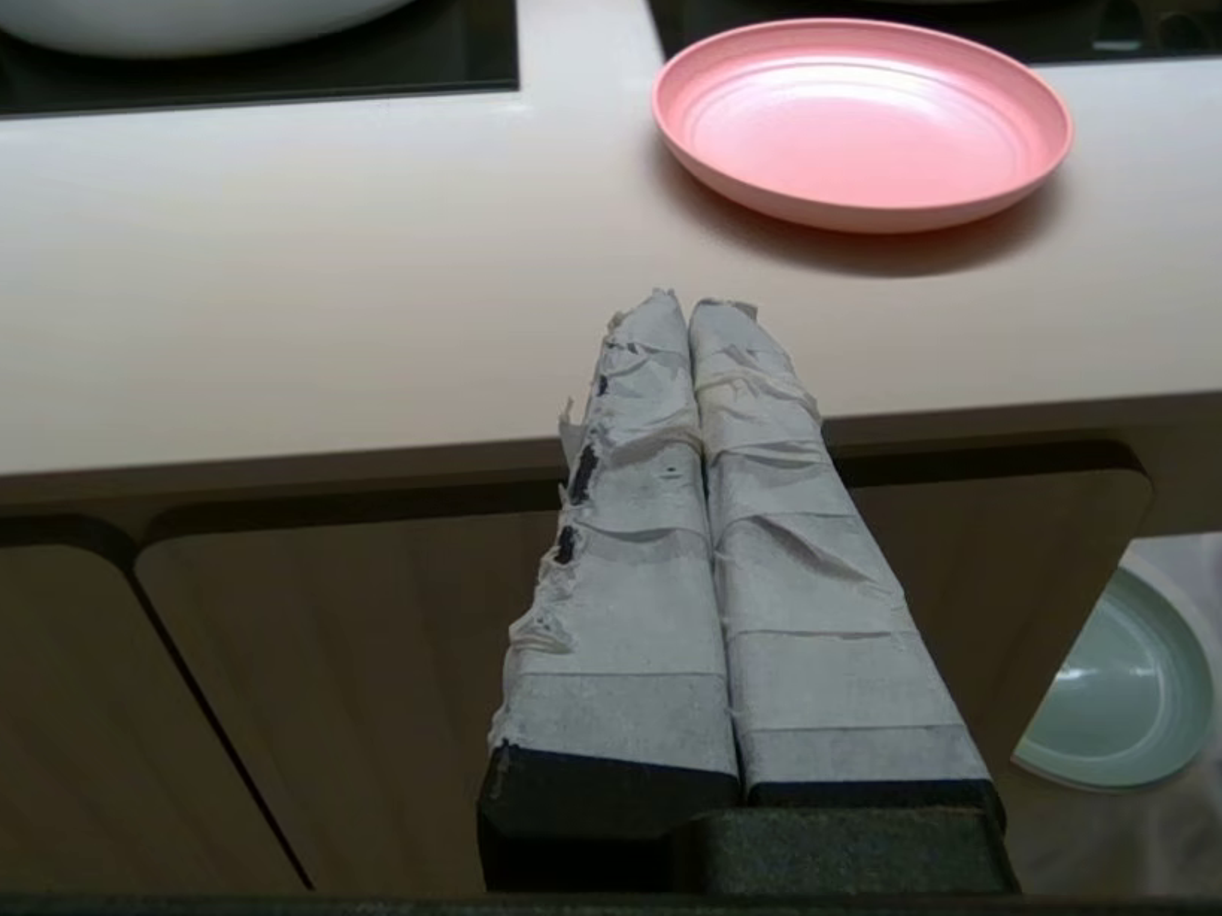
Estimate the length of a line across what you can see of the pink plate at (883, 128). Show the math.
Physical span: about 19.3 cm
Opposite edges: (654, 106), (1068, 147)
Span in the image = sqrt((1068 - 654)^2 + (147 - 106)^2) = 416 px
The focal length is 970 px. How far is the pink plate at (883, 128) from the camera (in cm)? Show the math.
Distance = focal length * physical span / span in the image = 970 * 19.3 / 416 = 45.0 cm
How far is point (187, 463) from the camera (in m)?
0.34
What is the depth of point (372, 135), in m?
0.50
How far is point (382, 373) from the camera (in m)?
0.37
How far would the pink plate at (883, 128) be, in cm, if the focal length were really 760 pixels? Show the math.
Distance = focal length * physical span / span in the image = 760 * 19.3 / 416 = 35.3 cm
